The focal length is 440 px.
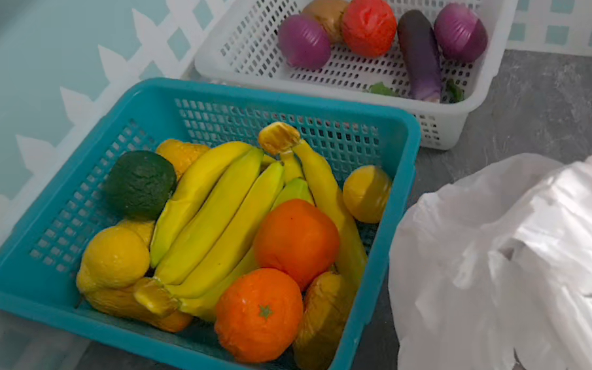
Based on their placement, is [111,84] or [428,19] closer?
[111,84]

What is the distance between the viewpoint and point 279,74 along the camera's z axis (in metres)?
0.655

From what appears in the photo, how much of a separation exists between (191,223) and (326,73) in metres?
0.281

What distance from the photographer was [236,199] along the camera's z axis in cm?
47.5

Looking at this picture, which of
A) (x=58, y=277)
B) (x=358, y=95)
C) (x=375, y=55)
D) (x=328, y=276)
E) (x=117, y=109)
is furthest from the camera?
(x=375, y=55)

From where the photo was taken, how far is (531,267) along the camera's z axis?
0.366 ft

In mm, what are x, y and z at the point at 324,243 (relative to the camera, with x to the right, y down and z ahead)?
(28, 49, 397)

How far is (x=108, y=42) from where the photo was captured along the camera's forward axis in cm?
54.7

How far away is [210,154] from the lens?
0.519 m

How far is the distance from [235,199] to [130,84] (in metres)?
0.204

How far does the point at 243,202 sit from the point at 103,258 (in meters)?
0.130

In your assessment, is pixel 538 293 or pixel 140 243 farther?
pixel 140 243

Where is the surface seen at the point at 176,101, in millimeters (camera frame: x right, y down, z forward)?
(-129, -90, 559)

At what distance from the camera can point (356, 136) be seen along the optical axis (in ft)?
1.522

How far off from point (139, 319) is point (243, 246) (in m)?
0.117

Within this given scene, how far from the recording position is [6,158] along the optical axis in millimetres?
479

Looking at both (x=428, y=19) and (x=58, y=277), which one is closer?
(x=58, y=277)

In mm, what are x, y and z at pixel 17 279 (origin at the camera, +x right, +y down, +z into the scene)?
(-242, 82, 473)

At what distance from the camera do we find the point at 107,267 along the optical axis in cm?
45.5

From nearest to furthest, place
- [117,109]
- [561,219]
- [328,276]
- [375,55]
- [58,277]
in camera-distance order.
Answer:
[561,219]
[328,276]
[58,277]
[117,109]
[375,55]

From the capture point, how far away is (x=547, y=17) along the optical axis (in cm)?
55.5

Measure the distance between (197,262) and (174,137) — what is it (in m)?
0.185

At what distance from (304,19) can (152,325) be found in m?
0.391
